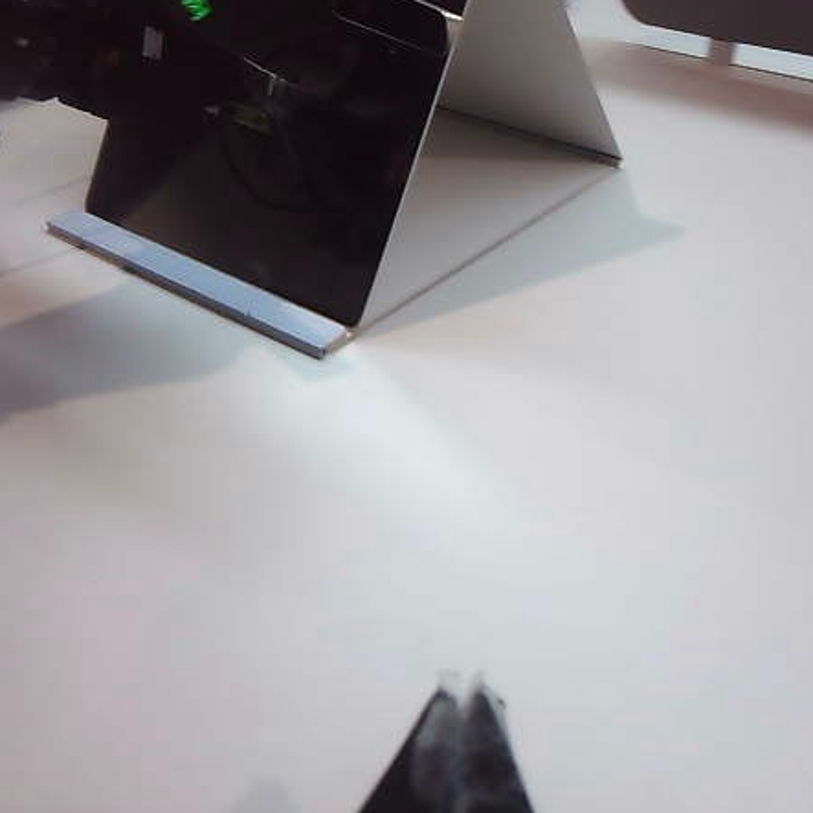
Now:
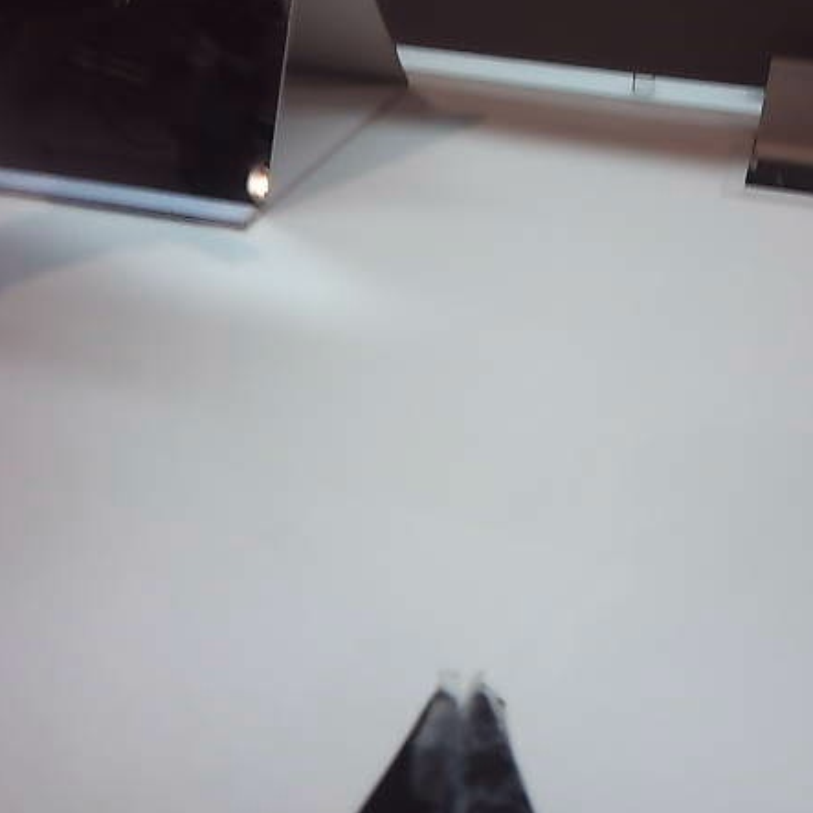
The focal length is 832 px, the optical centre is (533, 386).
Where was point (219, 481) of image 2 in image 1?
[576, 437]
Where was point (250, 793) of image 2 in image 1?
[623, 751]
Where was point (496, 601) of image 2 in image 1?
out of view
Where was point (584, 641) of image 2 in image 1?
out of view
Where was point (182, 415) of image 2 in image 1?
[539, 368]
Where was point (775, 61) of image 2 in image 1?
out of view
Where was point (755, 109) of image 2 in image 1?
out of view
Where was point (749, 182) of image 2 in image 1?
out of view
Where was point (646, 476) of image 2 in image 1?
out of view
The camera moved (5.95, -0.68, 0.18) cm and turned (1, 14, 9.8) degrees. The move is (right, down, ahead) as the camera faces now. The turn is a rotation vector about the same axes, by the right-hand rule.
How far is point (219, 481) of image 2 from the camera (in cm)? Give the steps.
Match in image 1: (576, 437)
Lens distortion: small
With the camera's turn undone = (576, 437) rotated by (-1, -14, -9.8) degrees = (381, 462)
Parallax in x = 381 - 219 = 162 px
Pixels from centre = 381 - 533 = -152 px
Depth = (focal length * move right - pixels from centre * move ahead) / parallax = (832 * 5.95 - (-152) * 0.18) / 162 = (4950.4 - (-27.36)) / 162 = 4977.76 / 162 = 30.7 cm
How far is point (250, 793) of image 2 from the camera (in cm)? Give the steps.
Match in image 1: (623, 751)
Lens distortion: small
With the camera's turn undone = (623, 751) rotated by (-1, -14, -9.8) degrees = (482, 763)
Parallax in x = 482 - 250 = 232 px
Pixels from centre = 482 - 533 = -51 px
Depth = (focal length * move right - pixels from centre * move ahead) / parallax = (832 * 5.95 - (-51) * 0.18) / 232 = (4950.4 - (-9.18)) / 232 = 4959.58 / 232 = 21.4 cm
